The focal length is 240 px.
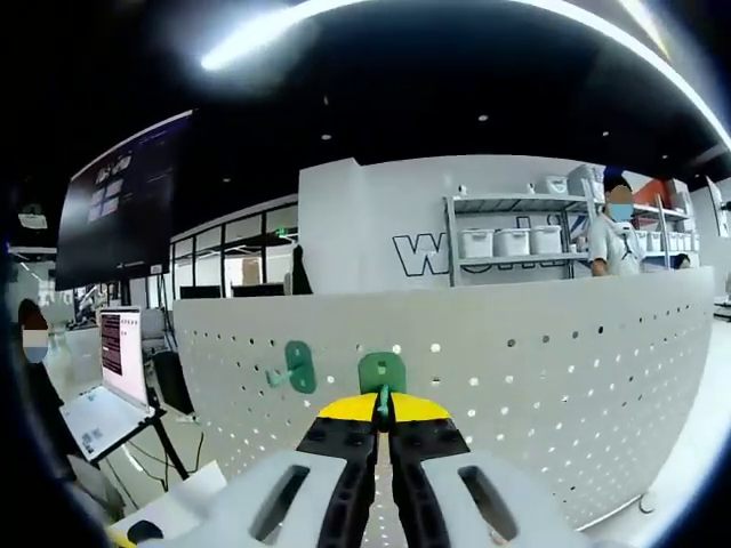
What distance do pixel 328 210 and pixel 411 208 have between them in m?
0.968

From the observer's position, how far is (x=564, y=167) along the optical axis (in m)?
2.167

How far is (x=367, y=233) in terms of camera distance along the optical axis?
272.6cm

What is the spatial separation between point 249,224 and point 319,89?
278.4 cm

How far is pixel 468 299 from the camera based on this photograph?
143mm

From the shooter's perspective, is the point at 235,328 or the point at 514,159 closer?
the point at 235,328

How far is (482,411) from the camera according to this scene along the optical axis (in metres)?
0.140

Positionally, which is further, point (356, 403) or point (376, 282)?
point (376, 282)

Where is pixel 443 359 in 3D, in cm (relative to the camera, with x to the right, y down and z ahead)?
(4.1, 5.1, 14.7)

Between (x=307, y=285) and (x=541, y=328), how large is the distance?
2.579m

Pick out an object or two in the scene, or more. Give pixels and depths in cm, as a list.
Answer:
- green hook [383,375]: 12.0 cm

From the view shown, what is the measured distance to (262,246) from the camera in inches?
140.40

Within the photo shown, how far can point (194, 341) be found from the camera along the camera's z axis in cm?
21.4

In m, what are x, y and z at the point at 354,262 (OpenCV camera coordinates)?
(-0.278, -0.205, 2.653)

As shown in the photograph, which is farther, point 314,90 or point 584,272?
point 584,272

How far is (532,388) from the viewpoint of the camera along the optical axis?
131 mm

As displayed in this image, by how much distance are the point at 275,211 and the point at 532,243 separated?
3.587m

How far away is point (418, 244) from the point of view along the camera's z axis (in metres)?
2.631
